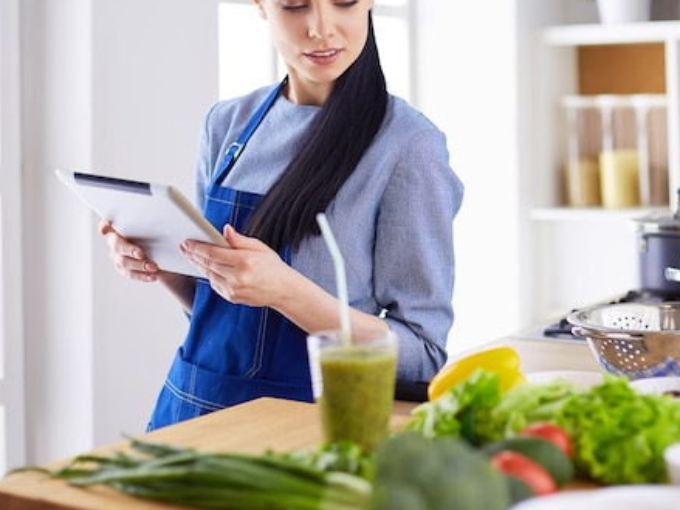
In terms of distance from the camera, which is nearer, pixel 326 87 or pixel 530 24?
pixel 326 87

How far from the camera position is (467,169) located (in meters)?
4.58

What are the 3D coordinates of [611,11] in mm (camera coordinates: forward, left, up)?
(4421, -909, 816)

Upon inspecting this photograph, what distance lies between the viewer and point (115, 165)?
2914 millimetres

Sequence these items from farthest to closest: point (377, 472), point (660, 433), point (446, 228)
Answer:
point (446, 228) → point (660, 433) → point (377, 472)

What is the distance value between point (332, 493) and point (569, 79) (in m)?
3.63

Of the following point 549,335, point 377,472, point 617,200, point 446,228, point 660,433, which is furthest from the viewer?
point 617,200

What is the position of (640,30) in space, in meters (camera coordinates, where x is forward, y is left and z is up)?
(4.33, -0.99, 0.74)

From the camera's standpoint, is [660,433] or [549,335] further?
[549,335]

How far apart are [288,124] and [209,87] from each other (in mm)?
948

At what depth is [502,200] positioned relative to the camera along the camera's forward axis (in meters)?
4.51

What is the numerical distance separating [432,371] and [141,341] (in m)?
1.06

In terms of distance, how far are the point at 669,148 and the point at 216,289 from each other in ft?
8.80

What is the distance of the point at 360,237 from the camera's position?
214cm

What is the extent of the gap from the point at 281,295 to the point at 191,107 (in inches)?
48.6

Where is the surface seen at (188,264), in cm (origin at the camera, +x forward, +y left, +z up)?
(207, 24, -1)

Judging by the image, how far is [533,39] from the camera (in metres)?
4.51

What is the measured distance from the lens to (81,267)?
2867 mm

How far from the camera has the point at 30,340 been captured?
295cm

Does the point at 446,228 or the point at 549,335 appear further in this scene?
the point at 549,335

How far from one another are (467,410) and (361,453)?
0.16 m

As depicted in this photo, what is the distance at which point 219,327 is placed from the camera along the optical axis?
2206 mm

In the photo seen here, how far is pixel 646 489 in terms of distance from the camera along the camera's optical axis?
1236mm
